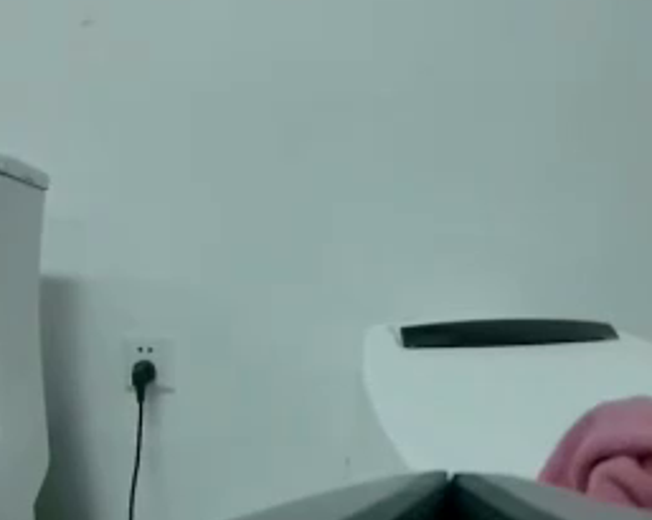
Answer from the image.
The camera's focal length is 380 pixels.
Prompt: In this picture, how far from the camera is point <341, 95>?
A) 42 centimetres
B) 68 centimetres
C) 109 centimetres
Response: B

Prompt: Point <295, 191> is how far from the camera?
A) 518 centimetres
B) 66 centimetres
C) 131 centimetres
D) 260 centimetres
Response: B

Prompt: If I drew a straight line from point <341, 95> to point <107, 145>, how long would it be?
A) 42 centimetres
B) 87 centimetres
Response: A

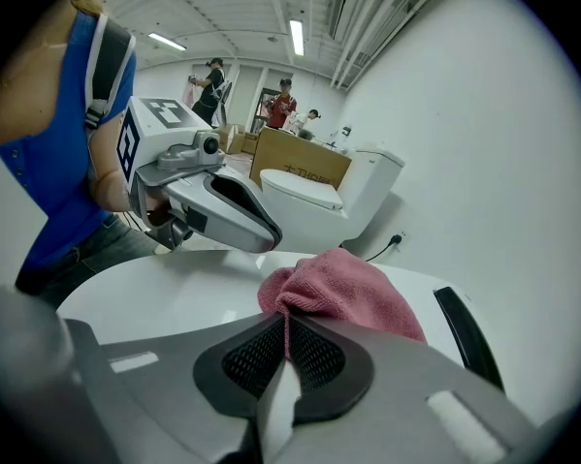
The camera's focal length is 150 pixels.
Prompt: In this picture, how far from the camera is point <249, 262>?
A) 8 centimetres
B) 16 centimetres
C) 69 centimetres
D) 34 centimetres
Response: B

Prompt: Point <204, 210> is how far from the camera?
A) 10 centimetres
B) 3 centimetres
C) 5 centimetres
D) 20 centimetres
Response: A

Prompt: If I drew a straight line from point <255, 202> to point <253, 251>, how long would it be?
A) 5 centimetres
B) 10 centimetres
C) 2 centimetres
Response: A

